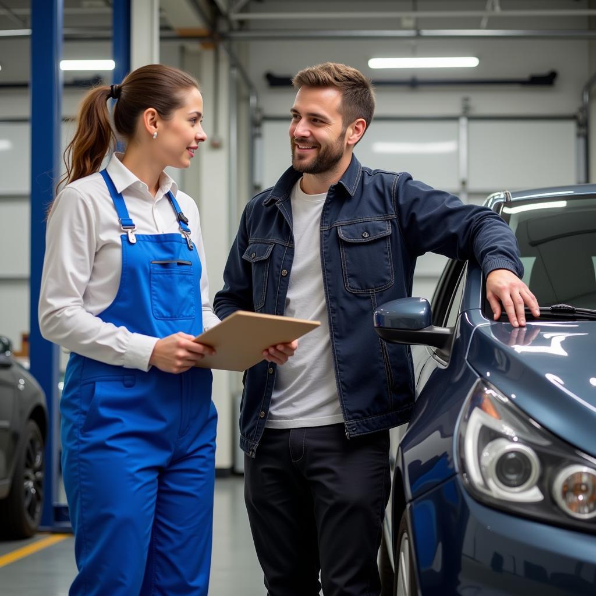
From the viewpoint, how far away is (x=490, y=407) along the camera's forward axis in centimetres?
164

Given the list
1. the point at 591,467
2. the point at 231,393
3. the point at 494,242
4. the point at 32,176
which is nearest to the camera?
the point at 591,467

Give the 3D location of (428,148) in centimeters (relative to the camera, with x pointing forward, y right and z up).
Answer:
(1068, 158, 183)

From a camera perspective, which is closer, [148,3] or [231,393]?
[148,3]

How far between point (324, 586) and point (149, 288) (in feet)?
2.82

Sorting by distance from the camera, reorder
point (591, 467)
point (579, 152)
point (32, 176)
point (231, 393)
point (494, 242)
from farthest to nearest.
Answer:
point (579, 152) → point (231, 393) → point (32, 176) → point (494, 242) → point (591, 467)

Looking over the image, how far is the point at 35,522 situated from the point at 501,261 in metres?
4.06

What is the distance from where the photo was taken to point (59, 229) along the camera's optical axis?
6.45 feet

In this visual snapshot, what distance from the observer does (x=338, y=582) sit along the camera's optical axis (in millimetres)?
2111

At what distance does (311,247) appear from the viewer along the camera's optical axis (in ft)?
7.56

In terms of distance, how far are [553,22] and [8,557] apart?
30.0 ft

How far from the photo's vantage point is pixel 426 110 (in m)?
10.8

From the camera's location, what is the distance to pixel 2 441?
15.6ft

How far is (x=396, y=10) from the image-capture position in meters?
10.9

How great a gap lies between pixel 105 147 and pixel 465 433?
1.12 meters

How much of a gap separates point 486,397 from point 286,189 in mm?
968

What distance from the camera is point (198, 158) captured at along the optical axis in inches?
339

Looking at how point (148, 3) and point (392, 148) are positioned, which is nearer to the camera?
point (148, 3)

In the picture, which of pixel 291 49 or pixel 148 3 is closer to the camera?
pixel 148 3

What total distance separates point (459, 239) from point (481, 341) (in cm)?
42

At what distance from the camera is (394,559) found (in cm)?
221

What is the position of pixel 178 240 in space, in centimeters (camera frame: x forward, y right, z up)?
(208, -28, 14)

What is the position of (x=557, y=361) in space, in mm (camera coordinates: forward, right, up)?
(1709, 506, -124)
